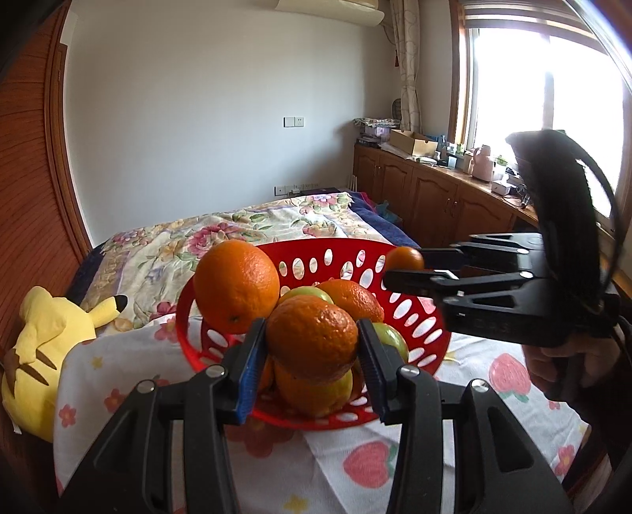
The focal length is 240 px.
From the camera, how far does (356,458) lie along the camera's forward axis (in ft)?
0.544

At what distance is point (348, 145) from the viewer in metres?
2.026

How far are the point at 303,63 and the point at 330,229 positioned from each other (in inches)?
59.08

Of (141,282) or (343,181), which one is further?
(343,181)

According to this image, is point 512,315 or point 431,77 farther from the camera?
point 431,77

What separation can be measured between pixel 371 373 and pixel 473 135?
2073mm

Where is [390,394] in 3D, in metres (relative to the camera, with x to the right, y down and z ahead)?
(0.026, 0.045, 0.071)

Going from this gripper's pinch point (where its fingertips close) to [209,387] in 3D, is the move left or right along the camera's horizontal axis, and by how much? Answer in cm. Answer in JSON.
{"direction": "left", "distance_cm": 3.4}

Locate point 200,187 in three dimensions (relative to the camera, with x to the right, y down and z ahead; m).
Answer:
(-0.920, -0.603, 1.749)

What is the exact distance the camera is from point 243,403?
0.228 feet

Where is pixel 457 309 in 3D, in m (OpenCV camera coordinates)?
(0.073, 0.024, 0.107)

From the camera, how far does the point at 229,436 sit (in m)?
0.178

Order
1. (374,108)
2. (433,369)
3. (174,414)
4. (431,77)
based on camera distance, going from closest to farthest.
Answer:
(174,414) → (433,369) → (431,77) → (374,108)

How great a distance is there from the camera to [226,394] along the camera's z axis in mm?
70

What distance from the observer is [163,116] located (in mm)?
1307

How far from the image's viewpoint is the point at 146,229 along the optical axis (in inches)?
40.49

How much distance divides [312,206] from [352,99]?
129.7 centimetres

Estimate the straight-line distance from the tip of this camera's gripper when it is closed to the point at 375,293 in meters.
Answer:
0.173

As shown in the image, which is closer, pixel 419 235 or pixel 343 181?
pixel 419 235

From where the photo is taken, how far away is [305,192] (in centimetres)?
209.5

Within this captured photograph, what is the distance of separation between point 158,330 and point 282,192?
1916mm

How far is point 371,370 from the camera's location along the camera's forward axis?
8.7 cm

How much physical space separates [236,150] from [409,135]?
136.8 cm

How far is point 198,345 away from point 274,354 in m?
0.112

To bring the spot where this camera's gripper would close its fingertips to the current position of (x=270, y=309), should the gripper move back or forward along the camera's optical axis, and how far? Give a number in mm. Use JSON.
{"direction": "forward", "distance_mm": 62}

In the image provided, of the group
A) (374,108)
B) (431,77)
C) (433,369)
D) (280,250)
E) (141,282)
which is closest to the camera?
(433,369)

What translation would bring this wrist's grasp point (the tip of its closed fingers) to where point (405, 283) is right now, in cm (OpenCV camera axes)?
(6.4, -2.0, 2.9)
